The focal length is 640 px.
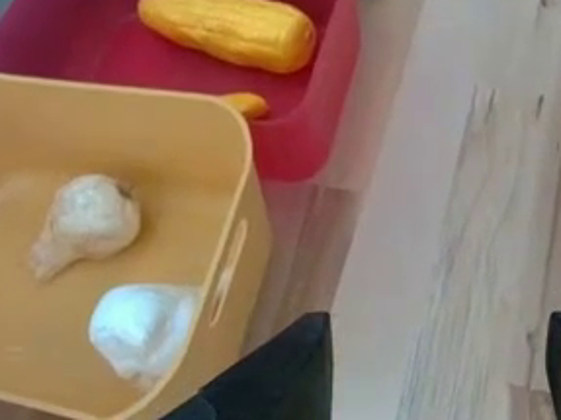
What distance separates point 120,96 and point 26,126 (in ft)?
0.247

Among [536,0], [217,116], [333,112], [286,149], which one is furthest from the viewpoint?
[536,0]

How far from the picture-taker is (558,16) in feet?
1.177

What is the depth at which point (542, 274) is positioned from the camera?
290 mm

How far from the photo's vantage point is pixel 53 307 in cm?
35.0

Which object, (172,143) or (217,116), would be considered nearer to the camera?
(217,116)

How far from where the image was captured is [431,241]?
0.314m

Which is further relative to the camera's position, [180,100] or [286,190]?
[286,190]

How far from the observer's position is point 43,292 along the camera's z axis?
14.04 inches

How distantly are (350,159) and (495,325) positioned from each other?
121 mm

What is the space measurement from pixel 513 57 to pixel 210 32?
17.6cm

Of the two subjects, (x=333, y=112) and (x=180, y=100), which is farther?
(x=333, y=112)

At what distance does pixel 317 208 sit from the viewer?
1.117 feet

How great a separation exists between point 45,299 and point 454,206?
220mm

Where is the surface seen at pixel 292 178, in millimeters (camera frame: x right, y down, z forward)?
(8, -17, 349)

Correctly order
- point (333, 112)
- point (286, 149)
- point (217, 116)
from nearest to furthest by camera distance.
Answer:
point (217, 116) → point (286, 149) → point (333, 112)

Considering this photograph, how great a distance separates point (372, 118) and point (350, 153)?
26 millimetres

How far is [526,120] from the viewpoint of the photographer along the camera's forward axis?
1.089 feet

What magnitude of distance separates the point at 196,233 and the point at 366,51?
0.488 feet

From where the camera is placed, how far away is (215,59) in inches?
16.04

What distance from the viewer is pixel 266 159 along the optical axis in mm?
325

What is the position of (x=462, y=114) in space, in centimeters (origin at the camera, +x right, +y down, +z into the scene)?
(10.2, -5.4, 34.5)

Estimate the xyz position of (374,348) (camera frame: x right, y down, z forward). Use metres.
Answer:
(0.045, 0.066, 0.297)
